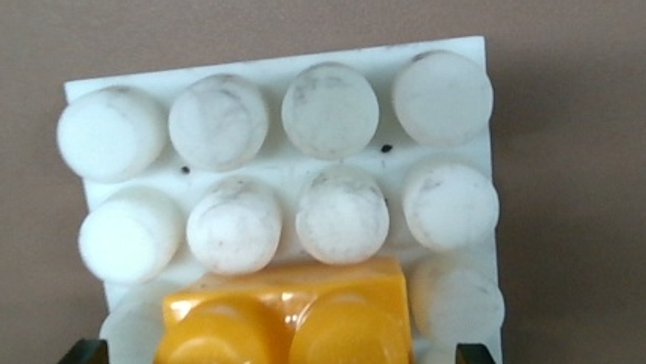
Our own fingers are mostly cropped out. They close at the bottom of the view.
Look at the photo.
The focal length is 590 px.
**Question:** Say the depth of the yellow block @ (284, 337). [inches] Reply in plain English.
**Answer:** Estimated at 6.1 in.

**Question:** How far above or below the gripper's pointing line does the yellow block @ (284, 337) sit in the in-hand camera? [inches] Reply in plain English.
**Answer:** That's 0.4 in up, gripper frame.

